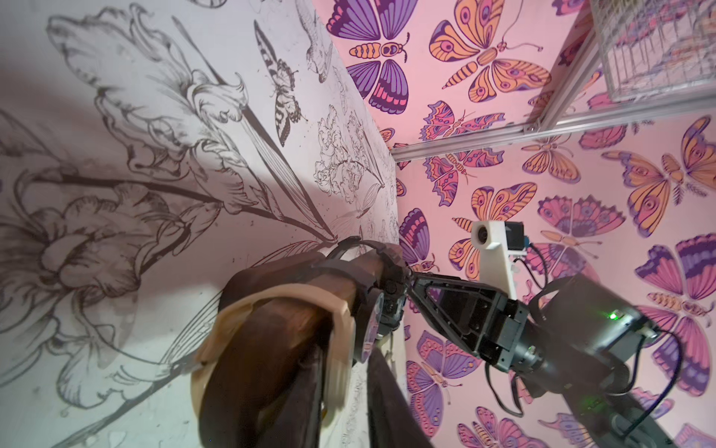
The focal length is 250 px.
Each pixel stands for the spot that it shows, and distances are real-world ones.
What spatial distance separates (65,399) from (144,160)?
0.096m

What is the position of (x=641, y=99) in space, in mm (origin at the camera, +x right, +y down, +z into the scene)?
(697, -264, 590)

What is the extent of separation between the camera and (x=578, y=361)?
0.264 meters

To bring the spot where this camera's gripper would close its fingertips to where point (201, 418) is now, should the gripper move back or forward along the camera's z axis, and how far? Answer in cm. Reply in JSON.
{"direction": "back", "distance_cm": 2.2}

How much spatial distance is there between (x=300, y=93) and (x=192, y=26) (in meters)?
0.126

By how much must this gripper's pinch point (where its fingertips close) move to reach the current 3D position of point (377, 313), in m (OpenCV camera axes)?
(0.018, 0.001, 0.052)

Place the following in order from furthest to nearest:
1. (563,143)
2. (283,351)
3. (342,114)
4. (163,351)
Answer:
(563,143)
(342,114)
(163,351)
(283,351)

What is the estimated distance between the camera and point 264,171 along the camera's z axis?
0.210 m

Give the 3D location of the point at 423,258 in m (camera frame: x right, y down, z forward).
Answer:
(0.234, 0.109, 0.762)

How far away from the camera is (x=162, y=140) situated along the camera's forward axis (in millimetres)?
134

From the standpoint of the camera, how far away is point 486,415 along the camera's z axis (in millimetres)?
643

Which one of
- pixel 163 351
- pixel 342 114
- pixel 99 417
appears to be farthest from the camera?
pixel 342 114

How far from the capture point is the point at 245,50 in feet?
0.655

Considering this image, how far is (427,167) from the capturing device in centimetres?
80.2

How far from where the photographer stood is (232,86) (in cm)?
18.3

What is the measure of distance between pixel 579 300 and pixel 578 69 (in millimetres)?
429

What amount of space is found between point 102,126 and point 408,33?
448 mm

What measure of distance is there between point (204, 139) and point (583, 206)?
0.828 metres

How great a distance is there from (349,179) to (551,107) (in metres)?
0.535

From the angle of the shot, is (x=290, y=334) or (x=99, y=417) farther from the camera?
(x=99, y=417)

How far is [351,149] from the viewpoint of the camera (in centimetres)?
41.6

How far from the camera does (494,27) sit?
1.357 feet

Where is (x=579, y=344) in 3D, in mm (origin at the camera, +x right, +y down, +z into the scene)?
(237, 118, 253)

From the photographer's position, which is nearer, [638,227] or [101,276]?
[101,276]

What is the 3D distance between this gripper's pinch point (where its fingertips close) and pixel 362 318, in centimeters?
3.7

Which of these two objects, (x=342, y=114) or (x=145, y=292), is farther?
(x=342, y=114)

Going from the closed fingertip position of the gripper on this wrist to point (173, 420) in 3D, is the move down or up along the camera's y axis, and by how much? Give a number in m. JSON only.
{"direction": "down", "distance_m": 0.046}
